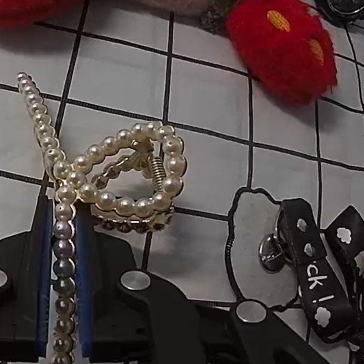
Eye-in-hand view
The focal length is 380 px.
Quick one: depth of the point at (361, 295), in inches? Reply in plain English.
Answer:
The distance between the lens and the point at (361, 295) is 6.6 inches.
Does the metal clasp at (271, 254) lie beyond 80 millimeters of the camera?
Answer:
Yep.
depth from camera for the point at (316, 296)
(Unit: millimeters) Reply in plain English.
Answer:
The distance between the lens and the point at (316, 296) is 158 millimeters.
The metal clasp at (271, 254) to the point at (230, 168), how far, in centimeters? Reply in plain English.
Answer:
A straight line from the metal clasp at (271, 254) to the point at (230, 168) would be 4.5 centimeters long.
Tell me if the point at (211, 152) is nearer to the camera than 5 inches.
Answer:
Nope.
